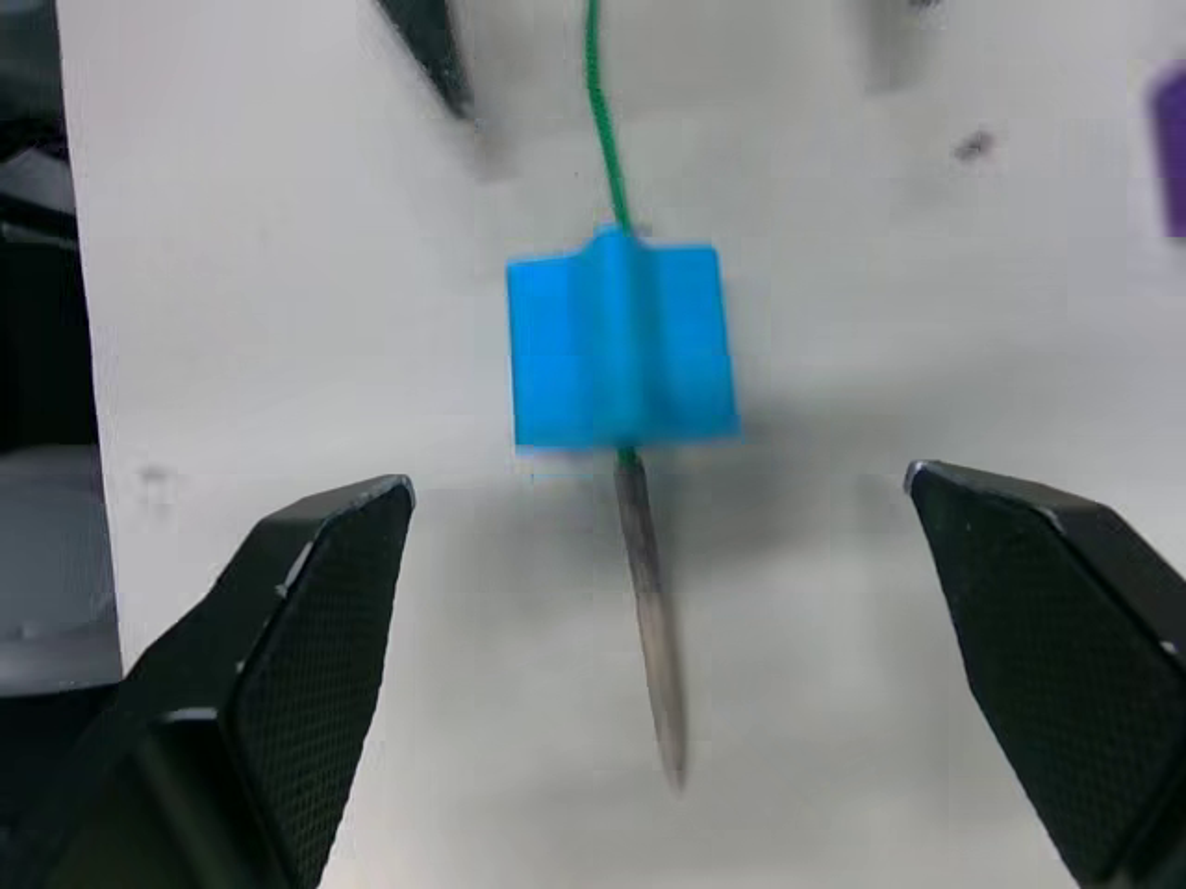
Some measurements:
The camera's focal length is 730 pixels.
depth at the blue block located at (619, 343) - 10.4cm
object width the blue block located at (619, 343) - 3.2cm
